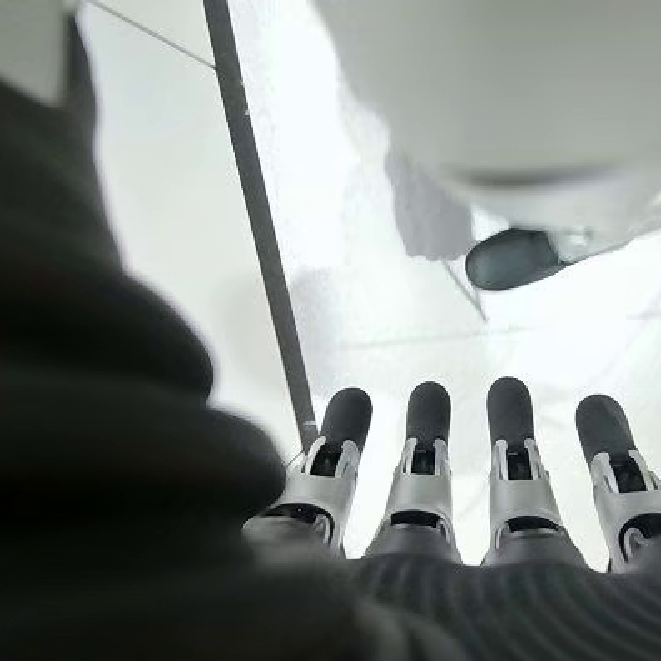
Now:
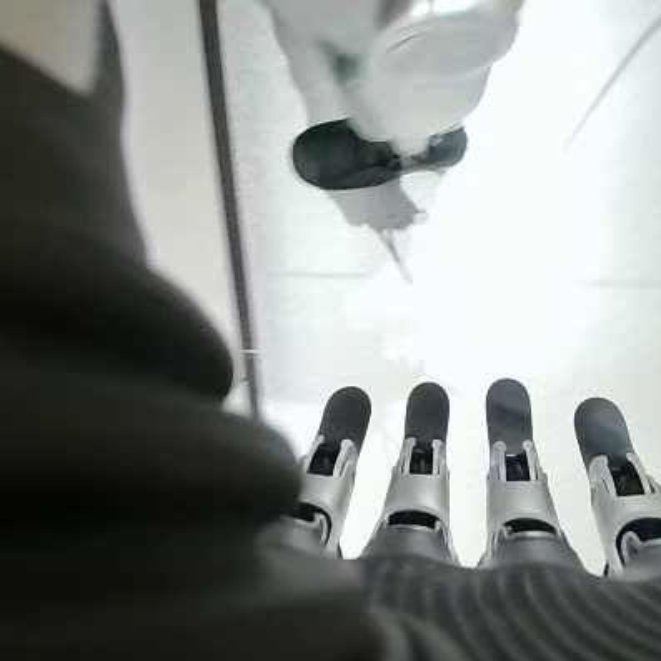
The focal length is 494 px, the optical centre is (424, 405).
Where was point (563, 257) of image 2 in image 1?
[599, 295]
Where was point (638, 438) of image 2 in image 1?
out of view
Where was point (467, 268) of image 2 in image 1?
[504, 319]
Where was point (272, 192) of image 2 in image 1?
[318, 278]
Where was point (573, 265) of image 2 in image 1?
[611, 301]
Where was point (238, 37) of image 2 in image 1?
[276, 152]
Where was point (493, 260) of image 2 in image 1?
[529, 308]
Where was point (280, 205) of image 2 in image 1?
[326, 288]
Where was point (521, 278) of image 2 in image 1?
[560, 321]
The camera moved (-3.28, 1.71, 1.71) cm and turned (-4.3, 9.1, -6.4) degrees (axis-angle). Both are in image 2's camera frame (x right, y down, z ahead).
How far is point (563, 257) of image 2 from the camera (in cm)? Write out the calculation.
In image 1: (599, 295)
Lens distortion: small
Corrected for the turn = (599, 295) rotated by (4.3, -9.1, 6.4) degrees = (530, 277)
Shift in x = 530 - 563 = -33 px
Pixels from centre = 530 - 424 = 106 px
Depth = (focal length × move right - pixels from centre × move ahead) / shift = (494 × (-3.28) - 106 × 1.71) / (-33) = (-1620.32 - 181.26) / (-33) = -1801.58 / (-33) = 54.6 cm
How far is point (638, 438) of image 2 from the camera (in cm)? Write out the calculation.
In image 1: out of view, so can't triangulate
Estimated depth ≈ 60.3 cm
